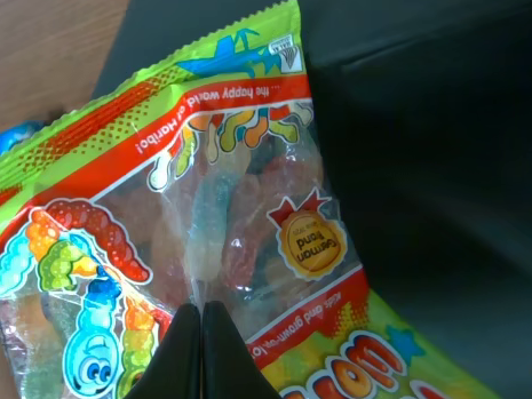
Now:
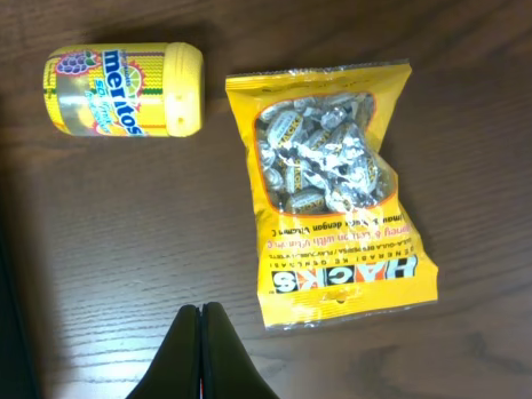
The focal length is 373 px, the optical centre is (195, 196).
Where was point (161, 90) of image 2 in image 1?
out of view
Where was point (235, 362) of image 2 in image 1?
on the gripper
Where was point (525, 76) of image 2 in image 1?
out of view
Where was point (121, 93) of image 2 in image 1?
out of view
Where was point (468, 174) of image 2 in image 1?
out of view
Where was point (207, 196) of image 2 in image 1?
out of view
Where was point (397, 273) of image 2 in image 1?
out of view
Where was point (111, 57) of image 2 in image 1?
out of view
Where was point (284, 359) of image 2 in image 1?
out of view
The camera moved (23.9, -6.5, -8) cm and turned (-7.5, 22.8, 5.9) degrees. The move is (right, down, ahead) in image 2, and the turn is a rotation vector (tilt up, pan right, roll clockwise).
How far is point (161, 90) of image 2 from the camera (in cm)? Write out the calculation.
Same point in image 1: out of view, so can't triangulate
Depth ≈ 20.9 cm
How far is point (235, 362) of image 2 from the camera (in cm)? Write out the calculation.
Same point in image 1: it moves with the camera, so can't triangulate
Depth ≈ 6.3 cm
